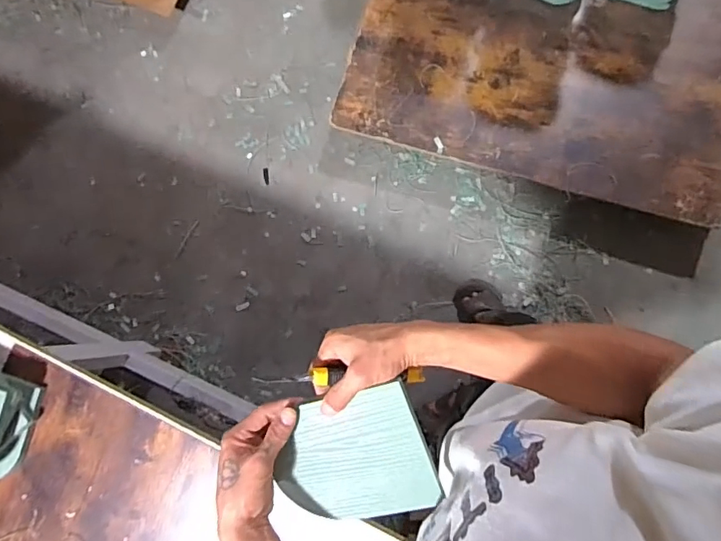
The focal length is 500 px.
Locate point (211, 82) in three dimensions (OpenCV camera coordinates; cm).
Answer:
(-53.1, -67.4, 178.2)

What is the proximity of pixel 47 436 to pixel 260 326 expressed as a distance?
854 millimetres

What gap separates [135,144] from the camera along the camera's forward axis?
1758mm

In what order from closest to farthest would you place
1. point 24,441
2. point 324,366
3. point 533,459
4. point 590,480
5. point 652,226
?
point 590,480 < point 533,459 < point 324,366 < point 24,441 < point 652,226

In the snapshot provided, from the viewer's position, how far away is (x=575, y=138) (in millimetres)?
1477

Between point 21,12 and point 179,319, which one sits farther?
point 21,12

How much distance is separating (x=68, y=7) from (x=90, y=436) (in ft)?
5.762

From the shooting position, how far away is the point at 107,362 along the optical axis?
4.390ft

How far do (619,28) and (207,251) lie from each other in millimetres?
1456

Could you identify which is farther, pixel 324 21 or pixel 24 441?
pixel 324 21

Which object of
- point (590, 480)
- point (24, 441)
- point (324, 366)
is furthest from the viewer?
point (24, 441)

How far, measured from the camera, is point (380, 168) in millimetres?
1664

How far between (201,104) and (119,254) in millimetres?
595

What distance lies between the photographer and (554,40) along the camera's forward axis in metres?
1.524

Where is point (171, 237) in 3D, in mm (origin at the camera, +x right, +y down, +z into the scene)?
(-644, -113, 1696)

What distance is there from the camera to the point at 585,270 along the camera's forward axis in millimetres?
1545

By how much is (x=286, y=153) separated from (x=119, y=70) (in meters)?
0.718

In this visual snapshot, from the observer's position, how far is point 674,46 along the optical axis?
4.831ft

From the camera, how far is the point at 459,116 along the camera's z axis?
1.504 m

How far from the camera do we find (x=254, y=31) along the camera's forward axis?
179.1cm

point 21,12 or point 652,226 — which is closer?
point 652,226

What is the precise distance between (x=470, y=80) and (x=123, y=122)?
3.957 ft

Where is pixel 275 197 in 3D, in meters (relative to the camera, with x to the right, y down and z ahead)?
(-0.288, -0.247, 1.680)
